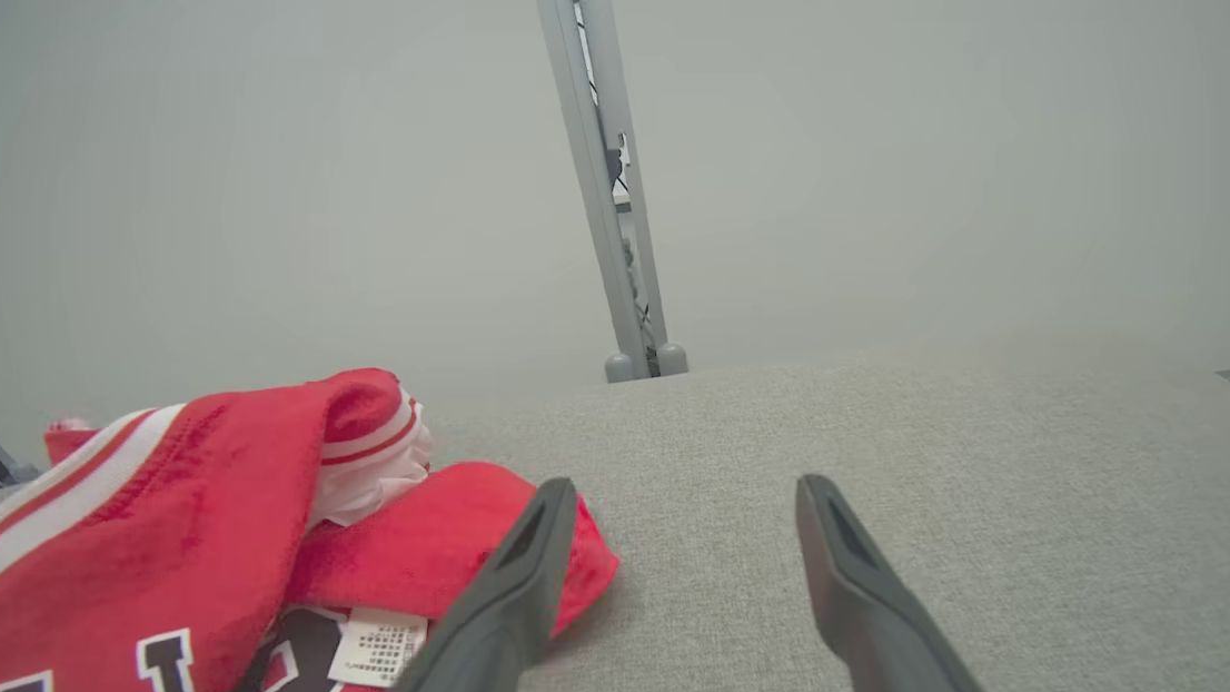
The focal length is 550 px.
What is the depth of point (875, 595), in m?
0.079
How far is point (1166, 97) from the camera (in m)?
0.607
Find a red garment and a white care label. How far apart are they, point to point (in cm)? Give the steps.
Red garment: pixel (147, 685), depth: about 14.2 cm
White care label: pixel (384, 635), depth: about 18.3 cm
Gap in the image plane: about 4.5 cm
Depth gap = 18.3 - 14.2 = 4.1 cm
Total distance = sqrt(gap in the image plane^2 + depth gap^2) = sqrt(4.5^2 + 4.1^2) = 6.1 cm
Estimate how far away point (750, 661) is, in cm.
20.0
